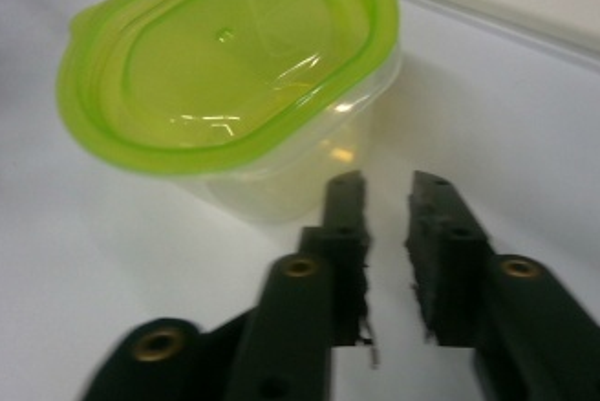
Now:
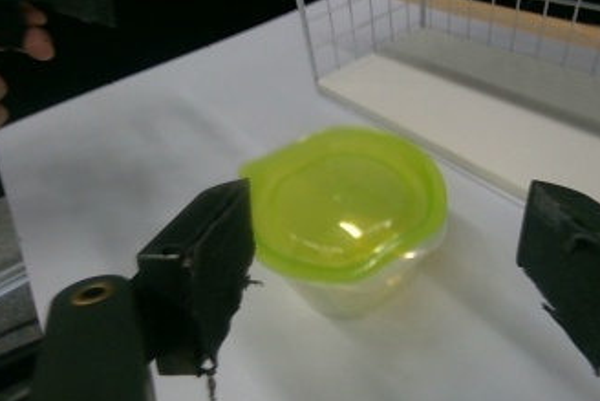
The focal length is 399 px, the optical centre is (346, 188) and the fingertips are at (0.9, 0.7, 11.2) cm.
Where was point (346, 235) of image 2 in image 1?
[248, 92]
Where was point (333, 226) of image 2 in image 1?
[227, 83]
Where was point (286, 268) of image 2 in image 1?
[155, 162]
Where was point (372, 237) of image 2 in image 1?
[289, 87]
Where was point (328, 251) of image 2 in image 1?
[219, 124]
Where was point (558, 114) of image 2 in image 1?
out of view
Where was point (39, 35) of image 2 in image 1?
out of view
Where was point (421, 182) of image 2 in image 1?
out of view
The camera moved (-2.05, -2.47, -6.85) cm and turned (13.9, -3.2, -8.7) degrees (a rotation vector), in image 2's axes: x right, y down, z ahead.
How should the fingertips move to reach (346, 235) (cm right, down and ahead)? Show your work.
Same point in image 1: (248, 92)
Lens distortion: small
Corrected for the turn = (248, 92) rotated by (-13.9, 3.2, 8.7) degrees = (282, 179)
Parallax in x = 282 − 346 = -64 px
Pixels from centre = 282 − 346 = -64 px
Depth = (focal length × move right − pixels from centre × move ahead) / parallax = (399 × (-2.05) − (-64) × (-6.85)) / (-64) = (-817.95 − 438.4) / (-64) = -1256.35 / (-64) = 19.6 cm
Right of the camera = (x − centre x) × depth / focal length = (346 − 346) × 19.6 / 399 = 0.0 cm
Down from the camera = (y − centre y) × depth / focal length = (235 − 188) × 19.6 / 399 = 2.3 cm
From the fingertips = (right, down, depth) − fingertips = (0.0, 2.3, 19.6) − (0.9, 0.7, 11.2) = (-0.9, 1.6, 8.4) cm
If I closed now, would that point be between the fingertips? no
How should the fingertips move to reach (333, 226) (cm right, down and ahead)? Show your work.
Same point in image 1: (227, 83)
Lens distortion: small
Corrected for the turn = (227, 83) rotated by (-13.9, 3.2, 8.7) degrees = (264, 168)
Parallax in x = 264 − 333 = -69 px
Pixels from centre = 264 − 346 = -82 px
Depth = (focal length × move right − pixels from centre × move ahead) / parallax = (399 × (-2.05) − (-82) × (-6.85)) / (-69) = (-817.95 − 561.7) / (-69) = -1379.65 / (-69) = 20.0 cm
Right of the camera = (x − centre x) × depth / focal length = (333 − 346) × 20.0 / 399 = -0.7 cm
Down from the camera = (y − centre y) × depth / focal length = (226 − 188) × 20.0 / 399 = 1.9 cm
From the fingertips = (right, down, depth) − fingertips = (-0.7, 1.9, 20.0) − (0.9, 0.7, 11.2) = (-1.6, 1.2, 8.8) cm
If I closed now, would that point be between the fingertips? no
